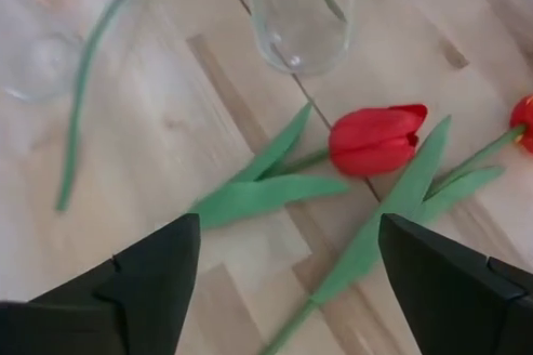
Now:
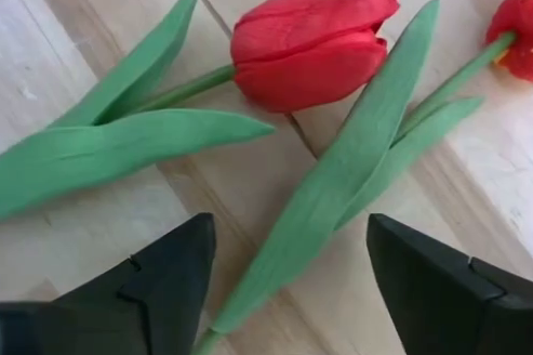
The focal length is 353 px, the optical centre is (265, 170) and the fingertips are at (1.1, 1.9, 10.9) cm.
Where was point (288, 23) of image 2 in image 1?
[358, 130]
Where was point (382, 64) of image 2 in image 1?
[416, 152]
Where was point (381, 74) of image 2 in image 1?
[417, 156]
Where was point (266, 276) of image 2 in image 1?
[343, 272]
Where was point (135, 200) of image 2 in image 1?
[270, 223]
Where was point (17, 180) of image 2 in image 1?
[216, 207]
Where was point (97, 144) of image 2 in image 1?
[254, 192]
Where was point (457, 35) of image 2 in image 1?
[488, 122]
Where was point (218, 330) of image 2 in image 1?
[314, 300]
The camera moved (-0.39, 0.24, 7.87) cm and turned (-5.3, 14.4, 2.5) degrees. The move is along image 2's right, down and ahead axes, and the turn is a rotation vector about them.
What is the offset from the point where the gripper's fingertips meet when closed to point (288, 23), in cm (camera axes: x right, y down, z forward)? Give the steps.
In image 1: (358, 130)
Lens distortion: small
With the camera's turn undone = (358, 130) rotated by (5.3, -14.4, -2.5) degrees = (265, 96)
Parallax in y = 96 − 23 = 73 px
Pixels from centre = 96 − 170 = -74 px
Depth = (focal length × move down − pixels from centre × move ahead) / parallax = (353 × 0.24 − (-74) × 7.87) / 73 = (84.72 − (-582.38)) / 73 = 667.1 / 73 = 9.1 cm
Right of the camera = (x − centre x) × depth / focal length = (288 − 265) × 9.1 / 353 = 0.6 cm
Down from the camera = (y − centre y) × depth / focal length = (23 − 170) × 9.1 / 353 = -3.8 cm
Offset = (right, down, depth) − fingertips = (0.6, -3.8, 9.1) − (1.1, 1.9, 10.9) = (-0.5, -5.7, -1.8) cm
Would closing now pinch that exact spot? no
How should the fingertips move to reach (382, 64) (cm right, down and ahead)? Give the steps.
In image 1: (416, 152)
Lens distortion: small
With the camera's turn undone = (416, 152) rotated by (5.3, -14.4, -2.5) degrees = (319, 117)
Parallax in x = 319 − 382 = -63 px
Pixels from centre = 319 − 265 = 54 px
Depth = (focal length × move right − pixels from centre × move ahead) / parallax = (353 × (-0.39) − 54 × 7.87) / (-63) = (-137.67 − 424.98) / (-63) = -562.65 / (-63) = 8.9 cm
Right of the camera = (x − centre x) × depth / focal length = (382 − 265) × 8.9 / 353 = 2.9 cm
Down from the camera = (y − centre y) × depth / focal length = (64 − 170) × 8.9 / 353 = -2.7 cm
Offset = (right, down, depth) − fingertips = (2.9, -2.7, 8.9) − (1.1, 1.9, 10.9) = (1.8, -4.6, -2.0) cm
Would closing now pinch that exact spot? no
